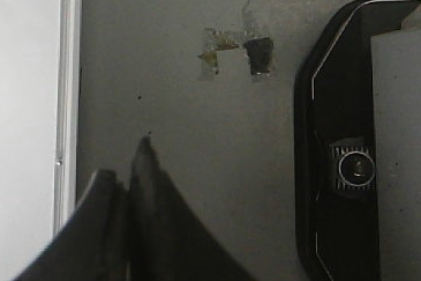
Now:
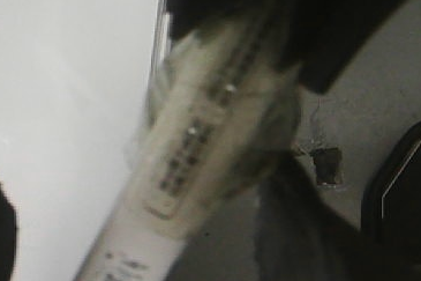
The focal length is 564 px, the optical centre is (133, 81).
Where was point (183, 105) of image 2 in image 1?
moved
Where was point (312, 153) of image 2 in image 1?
[245, 44]
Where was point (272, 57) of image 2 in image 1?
moved
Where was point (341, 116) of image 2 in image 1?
[272, 6]
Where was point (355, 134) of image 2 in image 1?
[286, 23]
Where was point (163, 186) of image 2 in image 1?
moved
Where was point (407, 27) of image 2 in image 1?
out of view
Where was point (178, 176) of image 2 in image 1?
moved
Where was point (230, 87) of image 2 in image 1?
moved
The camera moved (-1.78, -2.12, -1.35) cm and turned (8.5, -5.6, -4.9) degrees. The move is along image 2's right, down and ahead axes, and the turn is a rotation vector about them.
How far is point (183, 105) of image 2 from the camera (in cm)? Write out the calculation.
In image 1: it moved, so can't triangulate
Depth: about 9.4 cm
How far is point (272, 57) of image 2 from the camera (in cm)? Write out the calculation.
In image 1: it moved, so can't triangulate
Depth: about 8.9 cm
